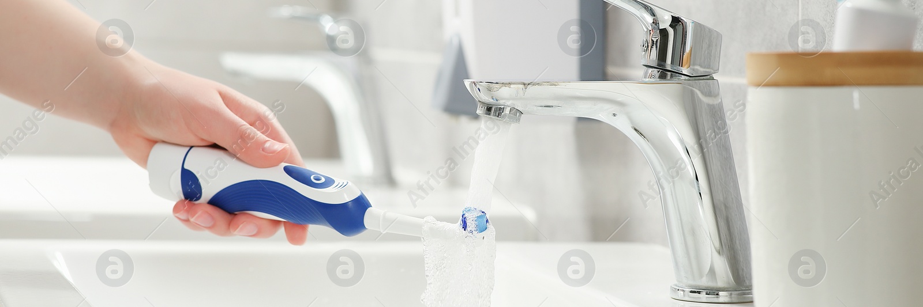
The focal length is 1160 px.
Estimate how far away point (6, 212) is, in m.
0.897
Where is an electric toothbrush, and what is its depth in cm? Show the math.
Position in the image: (270, 190)
Opposite edges: (147, 162), (422, 226)
Size in the image = √((422 - 147)² + (226 - 162)²) = 282 px
Actual size ≈ 17.0 cm
Distance = focal length × actual size / size in the image = 1160 × 17.0 / 282 = 69.9 cm
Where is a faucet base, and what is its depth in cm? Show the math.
Position in the image: (710, 295)
Opposite edges: (670, 293), (752, 297)
Size in the image = √((752 - 670)² + (297 - 293)²) = 82 px
Actual size ≈ 4.4 cm
Distance = focal length × actual size / size in the image = 1160 × 4.4 / 82 = 62.2 cm
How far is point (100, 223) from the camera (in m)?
0.914
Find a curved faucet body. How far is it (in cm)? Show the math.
Position in the image: (674, 166)
Opposite edges: (466, 80), (751, 296)
Size in the image = √((751 - 466)² + (296 - 80)²) = 358 px
Actual size ≈ 18.8 cm
Distance = focal length × actual size / size in the image = 1160 × 18.8 / 358 = 60.9 cm
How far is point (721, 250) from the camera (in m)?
0.610
